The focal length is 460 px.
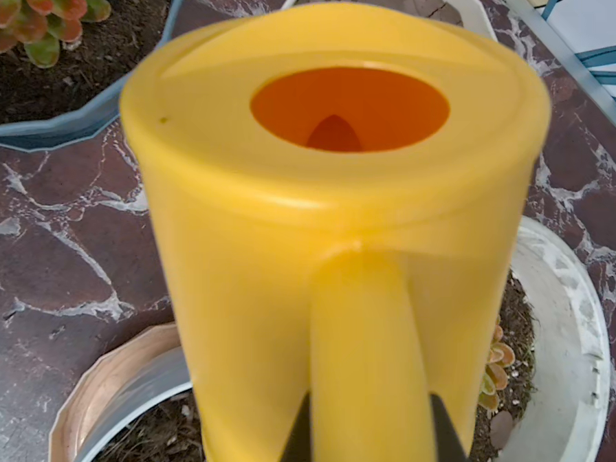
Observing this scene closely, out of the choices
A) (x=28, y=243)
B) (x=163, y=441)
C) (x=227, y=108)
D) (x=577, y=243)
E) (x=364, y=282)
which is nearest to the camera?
(x=364, y=282)

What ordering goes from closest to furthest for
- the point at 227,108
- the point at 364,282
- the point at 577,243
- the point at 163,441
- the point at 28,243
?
1. the point at 364,282
2. the point at 227,108
3. the point at 163,441
4. the point at 28,243
5. the point at 577,243

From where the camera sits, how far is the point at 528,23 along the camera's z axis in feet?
1.327

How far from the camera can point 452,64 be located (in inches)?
4.22

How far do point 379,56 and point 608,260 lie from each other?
441 millimetres

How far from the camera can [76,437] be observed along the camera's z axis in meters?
0.311

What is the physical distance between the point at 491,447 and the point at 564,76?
314 mm

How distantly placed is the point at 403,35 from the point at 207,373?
8.9 centimetres

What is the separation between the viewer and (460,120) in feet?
0.282

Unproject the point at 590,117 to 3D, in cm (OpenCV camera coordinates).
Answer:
(28.3, -10.4, 41.8)

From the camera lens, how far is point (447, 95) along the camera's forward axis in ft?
0.310

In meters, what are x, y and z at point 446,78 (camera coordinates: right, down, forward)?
(0.032, -0.033, 0.101)

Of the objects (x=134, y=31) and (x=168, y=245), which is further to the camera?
(x=134, y=31)

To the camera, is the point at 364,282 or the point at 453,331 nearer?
the point at 364,282

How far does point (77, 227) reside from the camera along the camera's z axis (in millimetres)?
311

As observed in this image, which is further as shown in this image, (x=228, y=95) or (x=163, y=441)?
(x=163, y=441)

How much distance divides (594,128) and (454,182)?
0.444 m

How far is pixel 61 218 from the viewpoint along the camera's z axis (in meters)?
0.308

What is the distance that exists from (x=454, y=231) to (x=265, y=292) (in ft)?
0.112

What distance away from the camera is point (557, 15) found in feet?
1.315

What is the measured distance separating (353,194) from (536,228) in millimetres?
203

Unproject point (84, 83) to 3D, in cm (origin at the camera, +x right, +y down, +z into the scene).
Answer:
(-10.0, -6.4, 22.0)

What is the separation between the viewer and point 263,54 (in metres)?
0.111
